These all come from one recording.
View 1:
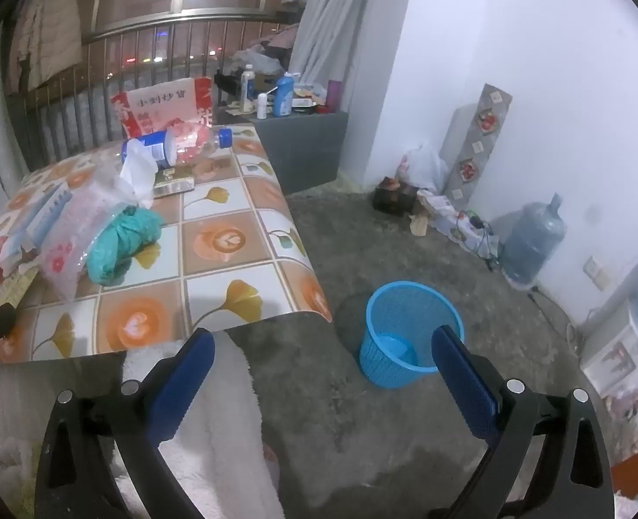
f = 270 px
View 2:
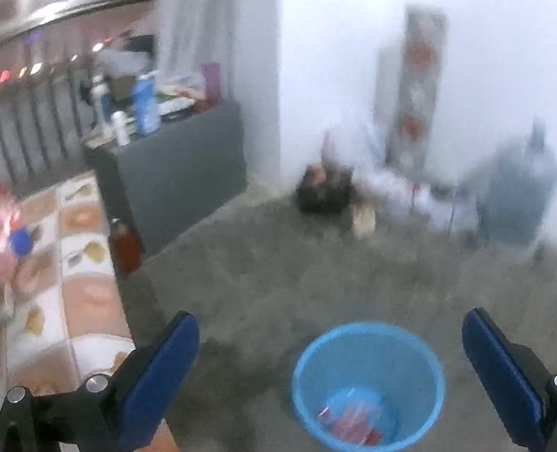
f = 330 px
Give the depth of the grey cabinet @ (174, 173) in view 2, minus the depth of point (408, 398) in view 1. 45.1 cm
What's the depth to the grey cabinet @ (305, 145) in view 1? Approx. 116.2 cm
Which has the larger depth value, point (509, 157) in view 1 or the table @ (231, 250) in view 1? Point (509, 157) in view 1
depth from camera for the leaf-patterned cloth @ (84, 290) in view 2 Approx. 33.7 cm
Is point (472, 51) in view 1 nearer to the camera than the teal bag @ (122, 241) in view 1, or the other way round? The teal bag @ (122, 241) in view 1
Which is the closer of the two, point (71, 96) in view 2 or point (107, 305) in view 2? Point (107, 305) in view 2
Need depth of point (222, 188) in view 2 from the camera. Approx. 132.8 cm
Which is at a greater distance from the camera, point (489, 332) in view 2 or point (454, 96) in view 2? Point (454, 96) in view 2
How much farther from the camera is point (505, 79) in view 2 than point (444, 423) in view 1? 33.9 cm
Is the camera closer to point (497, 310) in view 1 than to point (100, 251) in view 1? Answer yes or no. No
